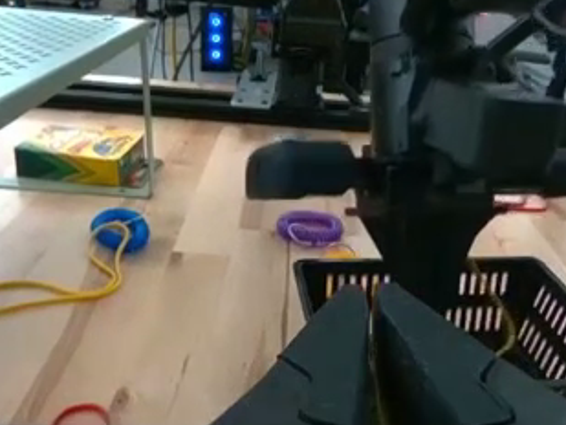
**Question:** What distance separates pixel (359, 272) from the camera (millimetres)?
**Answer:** I'd say 350 mm.

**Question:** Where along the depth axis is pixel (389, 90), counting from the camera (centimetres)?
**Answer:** Roughly 30.6 cm from the viewpoint.

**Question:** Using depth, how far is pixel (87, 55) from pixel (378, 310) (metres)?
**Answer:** approx 0.311 m

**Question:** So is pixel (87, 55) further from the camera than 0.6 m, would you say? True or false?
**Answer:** False

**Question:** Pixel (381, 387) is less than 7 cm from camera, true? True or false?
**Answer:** False

